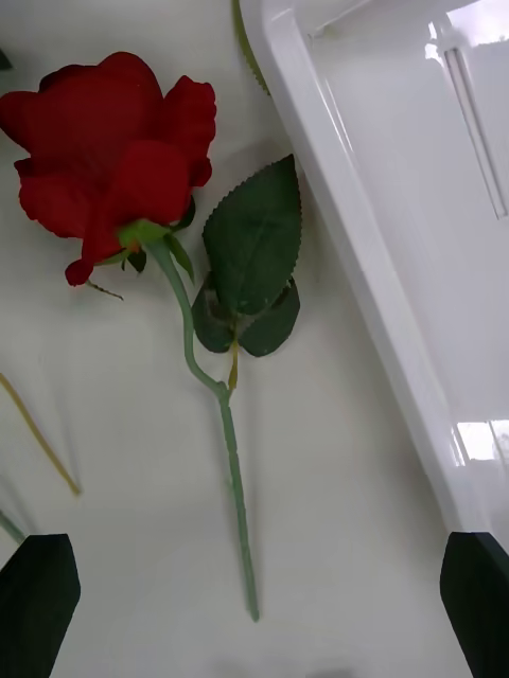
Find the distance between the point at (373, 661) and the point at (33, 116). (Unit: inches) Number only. 14.1
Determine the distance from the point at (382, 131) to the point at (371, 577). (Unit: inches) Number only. 9.9
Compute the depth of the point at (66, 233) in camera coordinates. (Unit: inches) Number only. 6.4
